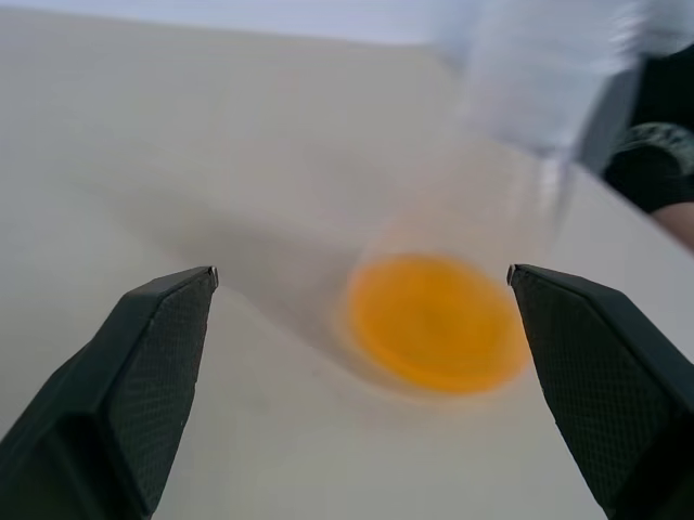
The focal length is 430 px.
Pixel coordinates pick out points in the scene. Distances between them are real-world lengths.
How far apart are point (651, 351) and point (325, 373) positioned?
0.526ft

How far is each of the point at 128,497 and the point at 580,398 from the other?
0.073m

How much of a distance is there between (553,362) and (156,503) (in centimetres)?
7.4

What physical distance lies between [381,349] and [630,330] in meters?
0.161

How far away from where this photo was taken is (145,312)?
69mm

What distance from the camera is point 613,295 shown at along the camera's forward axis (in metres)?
0.074

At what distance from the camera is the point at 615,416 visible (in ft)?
0.210

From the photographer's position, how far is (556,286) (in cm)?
8.2

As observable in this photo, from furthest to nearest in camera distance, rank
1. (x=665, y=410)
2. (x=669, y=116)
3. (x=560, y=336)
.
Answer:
(x=669, y=116), (x=560, y=336), (x=665, y=410)

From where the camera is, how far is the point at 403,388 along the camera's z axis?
0.210m

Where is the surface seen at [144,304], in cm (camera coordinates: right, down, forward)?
(-3.2, 0.7, 7.1)

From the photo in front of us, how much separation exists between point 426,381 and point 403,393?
1.3cm

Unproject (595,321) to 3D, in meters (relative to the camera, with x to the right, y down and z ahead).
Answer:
(0.041, 0.010, 0.069)

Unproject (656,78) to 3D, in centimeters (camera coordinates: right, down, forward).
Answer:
(57.2, -32.8, 76.9)

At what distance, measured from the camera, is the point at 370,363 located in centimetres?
21.7

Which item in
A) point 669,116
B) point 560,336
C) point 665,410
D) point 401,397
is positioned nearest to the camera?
point 665,410

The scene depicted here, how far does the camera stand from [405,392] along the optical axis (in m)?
0.208

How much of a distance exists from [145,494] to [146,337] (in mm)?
24

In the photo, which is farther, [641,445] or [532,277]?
[532,277]

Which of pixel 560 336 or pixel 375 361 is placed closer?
pixel 560 336

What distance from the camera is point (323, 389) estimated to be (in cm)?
20.0

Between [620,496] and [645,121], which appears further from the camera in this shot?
[645,121]

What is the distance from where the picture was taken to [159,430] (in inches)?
2.69
